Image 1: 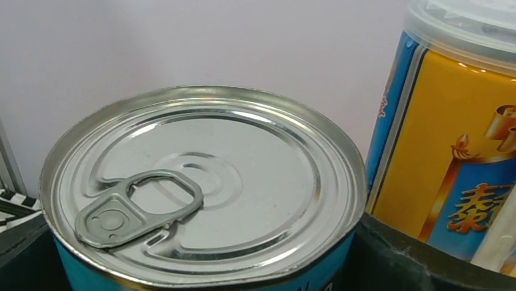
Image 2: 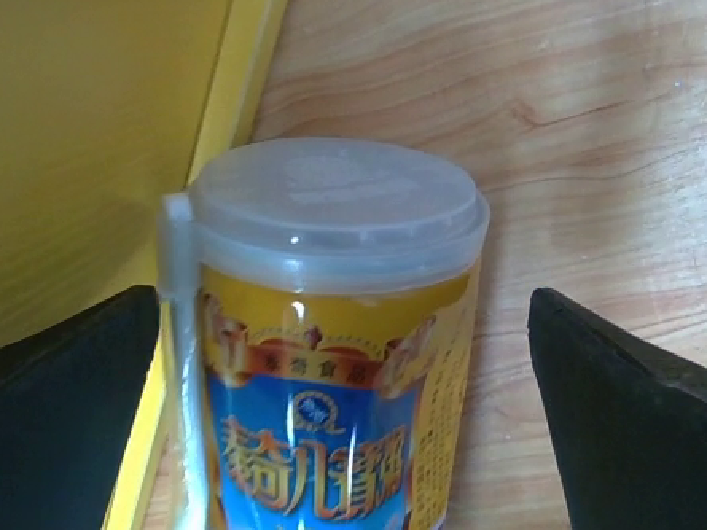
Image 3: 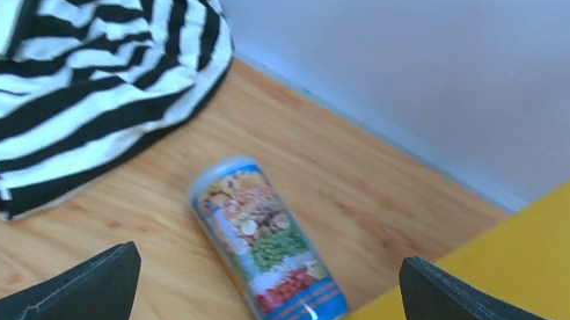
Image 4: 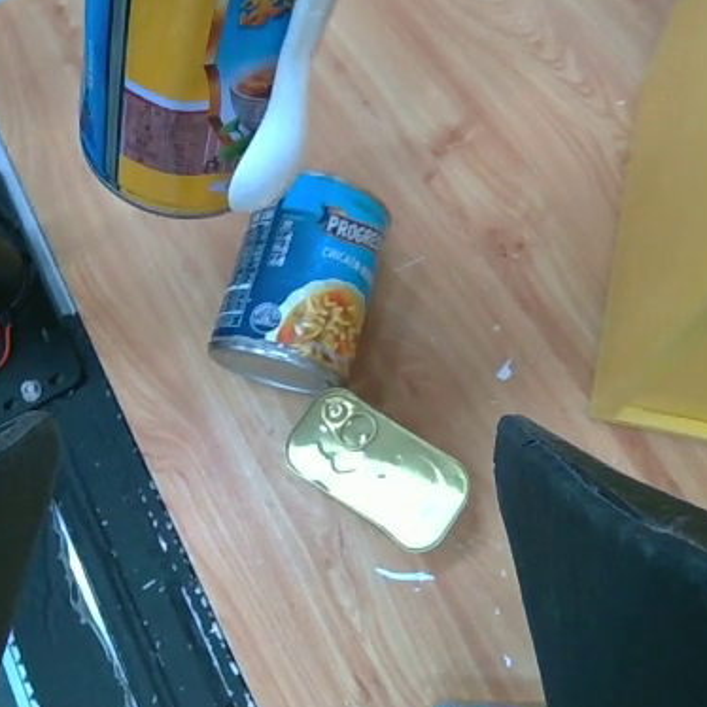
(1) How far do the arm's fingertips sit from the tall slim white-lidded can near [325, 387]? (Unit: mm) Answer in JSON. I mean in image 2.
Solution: {"answer_mm": 33}
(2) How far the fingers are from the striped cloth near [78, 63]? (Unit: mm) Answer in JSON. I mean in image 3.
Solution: {"answer_mm": 325}
